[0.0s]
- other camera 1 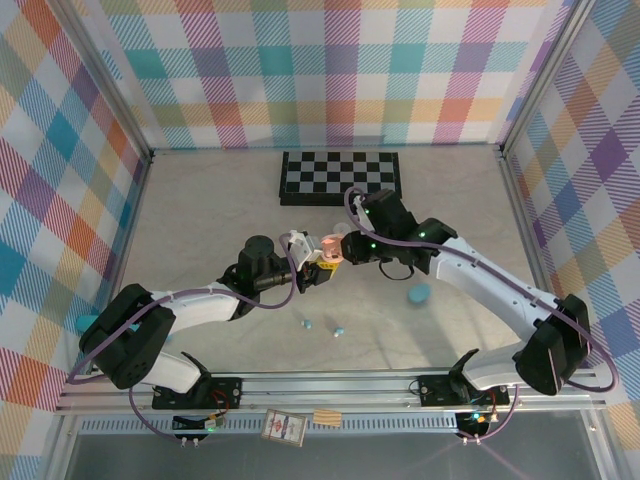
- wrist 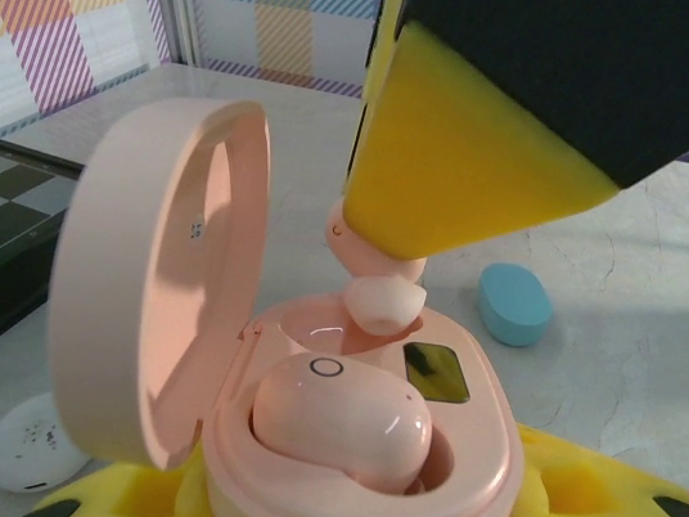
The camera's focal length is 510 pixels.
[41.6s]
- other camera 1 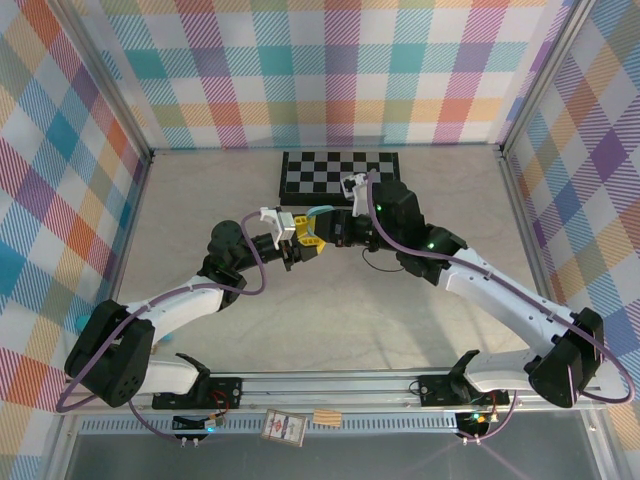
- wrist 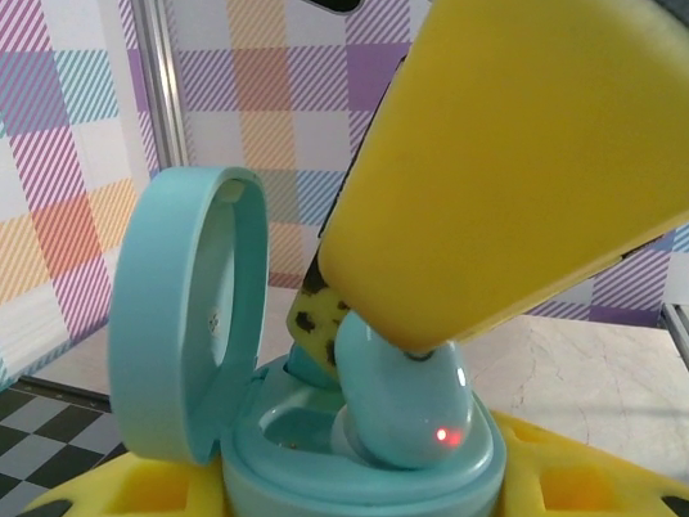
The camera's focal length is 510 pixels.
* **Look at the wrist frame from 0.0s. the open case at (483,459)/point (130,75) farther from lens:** point (130,75)
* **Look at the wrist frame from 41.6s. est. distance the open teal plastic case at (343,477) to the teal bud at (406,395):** 1 cm
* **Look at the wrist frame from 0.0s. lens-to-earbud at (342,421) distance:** 5 cm
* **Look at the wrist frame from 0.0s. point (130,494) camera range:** 7 cm
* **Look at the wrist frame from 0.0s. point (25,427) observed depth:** 24 cm
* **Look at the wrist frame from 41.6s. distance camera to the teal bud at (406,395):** 6 cm
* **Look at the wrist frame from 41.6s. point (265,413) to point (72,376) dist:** 60 cm
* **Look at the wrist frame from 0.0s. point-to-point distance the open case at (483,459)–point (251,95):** 63 cm
